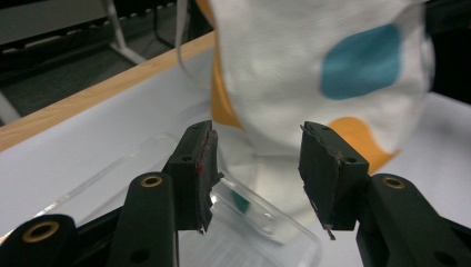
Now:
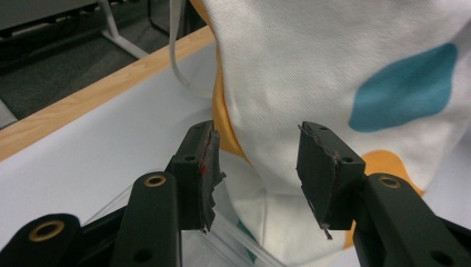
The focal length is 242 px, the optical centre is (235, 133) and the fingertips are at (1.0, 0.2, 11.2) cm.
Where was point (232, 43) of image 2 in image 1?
[226, 21]
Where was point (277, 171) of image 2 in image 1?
[262, 130]
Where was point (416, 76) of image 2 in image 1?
[369, 49]
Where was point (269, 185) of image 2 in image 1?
[258, 147]
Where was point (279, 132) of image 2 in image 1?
[263, 95]
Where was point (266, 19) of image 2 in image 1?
[251, 4]
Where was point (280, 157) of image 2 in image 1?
[265, 118]
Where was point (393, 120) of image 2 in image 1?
[357, 90]
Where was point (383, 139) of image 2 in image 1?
[351, 107]
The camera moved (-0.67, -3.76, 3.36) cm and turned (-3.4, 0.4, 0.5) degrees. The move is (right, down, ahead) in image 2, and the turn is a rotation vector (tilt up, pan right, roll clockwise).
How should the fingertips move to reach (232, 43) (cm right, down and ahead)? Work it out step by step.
In image 1: (226, 21)
Lens distortion: small
With the camera's turn undone = (226, 21) rotated by (3.4, -0.4, -0.5) degrees = (223, 3)
Shift in y = 3 - 43 = -40 px
Pixels from centre = 3 - 133 = -130 px
Depth = (focal length × move down - pixels from centre × move ahead) / shift = (242 × (-3.76) - (-130) × 3.36) / (-40) = (-909.92 - (-436.8)) / (-40) = -473.12 / (-40) = 11.8 cm
Right of the camera = (x - centre x) × depth / focal length = (232 - 235) × 11.8 / 242 = -0.1 cm
Down from the camera = (y - centre y) × depth / focal length = (43 - 133) × 11.8 / 242 = -4.4 cm
Offset = (right, down, depth) - fingertips = (-0.1, -4.4, 11.8) - (1.0, 0.2, 11.2) = (-1.1, -4.6, 0.6) cm
Between the fingers? no
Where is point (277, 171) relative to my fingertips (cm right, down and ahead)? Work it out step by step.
In image 1: (262, 130)
Lens distortion: small
With the camera's turn undone = (262, 130) rotated by (3.4, -0.4, -0.5) degrees = (260, 115)
Shift in y = 115 - 171 = -56 px
Pixels from centre = 115 - 133 = -18 px
Depth = (focal length × move down - pixels from centre × move ahead) / shift = (242 × (-3.76) - (-18) × 3.36) / (-56) = (-909.92 - (-60.48)) / (-56) = -849.44 / (-56) = 15.2 cm
Right of the camera = (x - centre x) × depth / focal length = (277 - 235) × 15.2 / 242 = 2.6 cm
Down from the camera = (y - centre y) × depth / focal length = (171 - 133) × 15.2 / 242 = 2.4 cm
Offset = (right, down, depth) - fingertips = (2.6, 2.4, 15.2) - (1.0, 0.2, 11.2) = (1.6, 2.2, 4.0) cm
Between the fingers? no
